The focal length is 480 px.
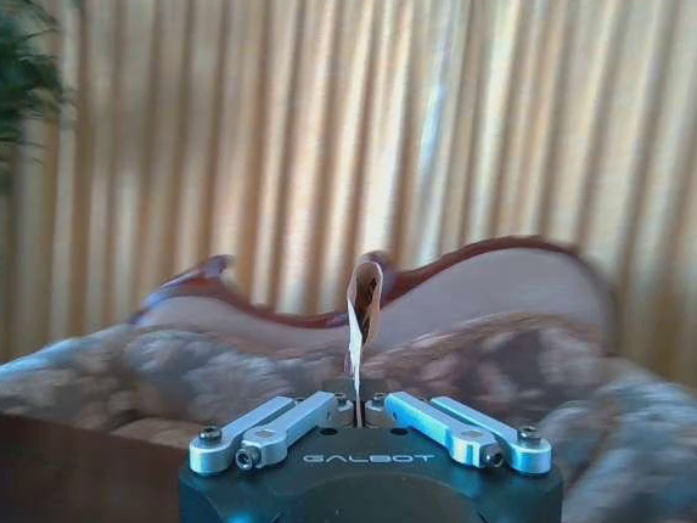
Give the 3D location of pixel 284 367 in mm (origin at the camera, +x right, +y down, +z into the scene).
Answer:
(-190, 315, 1389)

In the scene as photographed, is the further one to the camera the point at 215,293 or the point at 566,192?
the point at 566,192

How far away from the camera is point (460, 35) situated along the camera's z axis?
1.932 m

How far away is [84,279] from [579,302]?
2.131 m

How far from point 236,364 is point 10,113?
124.0 centimetres

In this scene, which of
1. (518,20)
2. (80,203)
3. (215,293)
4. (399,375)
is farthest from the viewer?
(80,203)

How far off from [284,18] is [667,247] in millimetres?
1809

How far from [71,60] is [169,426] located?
5.982ft

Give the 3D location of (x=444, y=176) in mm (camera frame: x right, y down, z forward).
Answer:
(392, -346, 1980)

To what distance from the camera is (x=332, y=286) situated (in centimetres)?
209.6

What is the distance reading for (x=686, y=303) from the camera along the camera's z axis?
1881 millimetres

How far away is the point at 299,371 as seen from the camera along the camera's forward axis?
1.382m

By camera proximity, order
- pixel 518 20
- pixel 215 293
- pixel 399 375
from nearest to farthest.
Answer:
pixel 399 375
pixel 215 293
pixel 518 20

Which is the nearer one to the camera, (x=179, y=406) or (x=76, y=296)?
(x=179, y=406)

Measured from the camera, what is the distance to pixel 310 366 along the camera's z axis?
139.4cm

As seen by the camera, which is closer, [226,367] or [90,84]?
[226,367]

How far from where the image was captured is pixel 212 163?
7.003 feet

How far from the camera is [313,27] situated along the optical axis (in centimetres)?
202.1

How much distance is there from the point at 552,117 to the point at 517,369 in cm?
114.2

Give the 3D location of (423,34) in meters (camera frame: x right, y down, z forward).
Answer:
(0.302, -0.914, 1.952)

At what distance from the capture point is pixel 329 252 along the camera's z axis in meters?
2.077

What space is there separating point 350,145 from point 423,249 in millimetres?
537

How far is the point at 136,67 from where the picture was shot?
214.5cm
